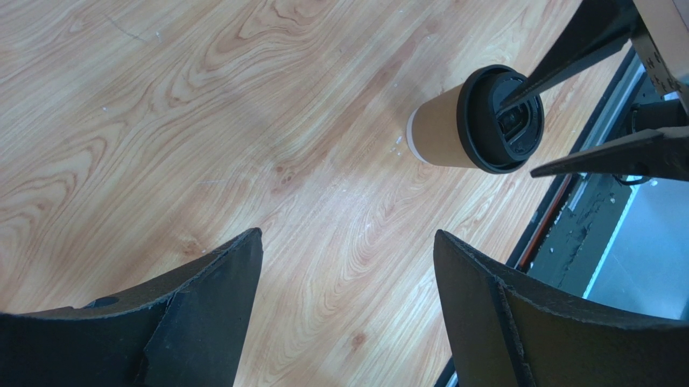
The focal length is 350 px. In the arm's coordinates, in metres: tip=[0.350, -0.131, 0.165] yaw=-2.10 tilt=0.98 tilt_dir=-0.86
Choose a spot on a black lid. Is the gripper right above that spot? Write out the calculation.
Black lid: at (501, 137)
Where the gripper would land: (267, 223)
Error right in the image: about 0.150 m
Error up in the image: about 0.067 m
Image right, in the arm's axes = (cos(yaw), sin(yaw)) = (cos(-2.10), sin(-2.10)) = (-0.505, -0.863)
Image up, in the arm's axes = (-sin(yaw), cos(yaw)) = (0.863, -0.505)
Move = error right * image right + error up * image up = 0.150 * (-0.505, -0.863) + 0.067 * (0.863, -0.505) = (-0.018, -0.163) m
New position = tip + move = (0.350, -0.131) + (-0.018, -0.163) = (0.332, -0.294) m
Length of the move = sqrt((-0.018)^2 + (-0.163)^2) = 0.164 m
Lined up (within 0.02 m)? 0.164 >= 0.02, so no
